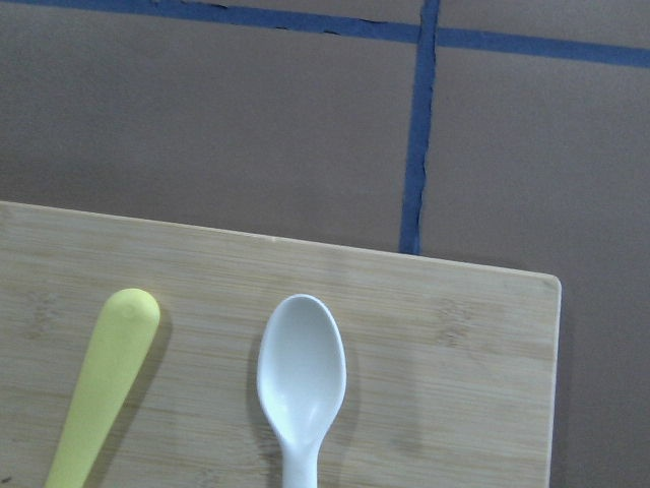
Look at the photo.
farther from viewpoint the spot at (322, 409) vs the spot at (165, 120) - The spot at (165, 120).
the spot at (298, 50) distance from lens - 22.4 cm.
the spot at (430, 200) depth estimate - 21.3 cm.
